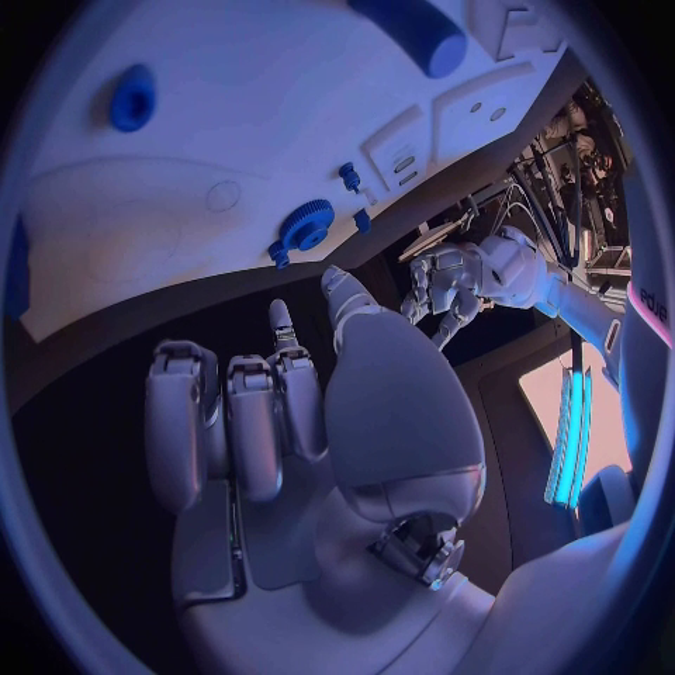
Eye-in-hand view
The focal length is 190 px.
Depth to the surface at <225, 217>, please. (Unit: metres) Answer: 0.112 metres.
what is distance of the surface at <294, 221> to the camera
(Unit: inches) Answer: It's roughly 6.3 inches from the lens.
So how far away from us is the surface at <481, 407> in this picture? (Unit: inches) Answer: The camera is 71.5 inches from the surface at <481, 407>.
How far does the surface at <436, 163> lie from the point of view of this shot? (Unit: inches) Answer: Estimated at 7.0 inches.
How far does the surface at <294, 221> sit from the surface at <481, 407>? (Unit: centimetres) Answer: 259.4 centimetres or so.
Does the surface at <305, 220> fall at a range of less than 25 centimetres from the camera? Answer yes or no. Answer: yes
